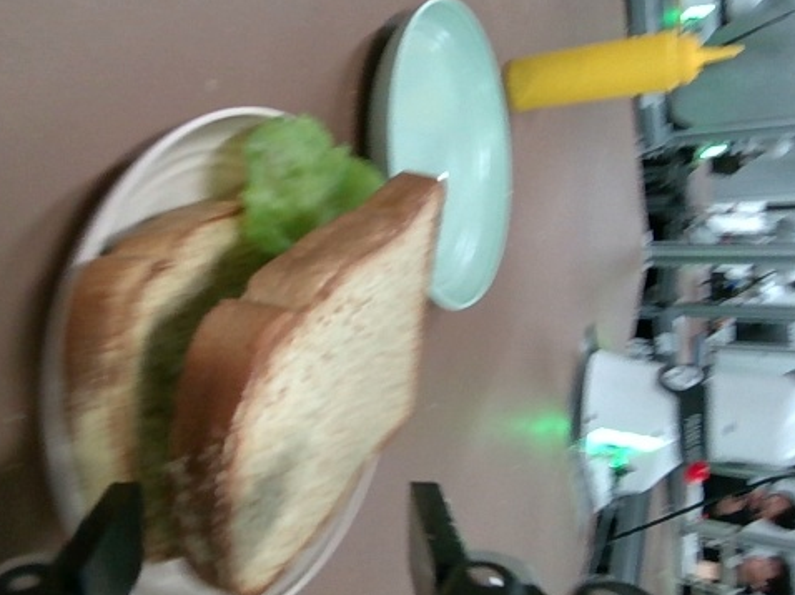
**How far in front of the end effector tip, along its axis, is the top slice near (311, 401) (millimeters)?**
29

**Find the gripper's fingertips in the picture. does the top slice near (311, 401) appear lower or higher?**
higher

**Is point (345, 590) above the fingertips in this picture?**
no

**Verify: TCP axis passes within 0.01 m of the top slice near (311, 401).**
no

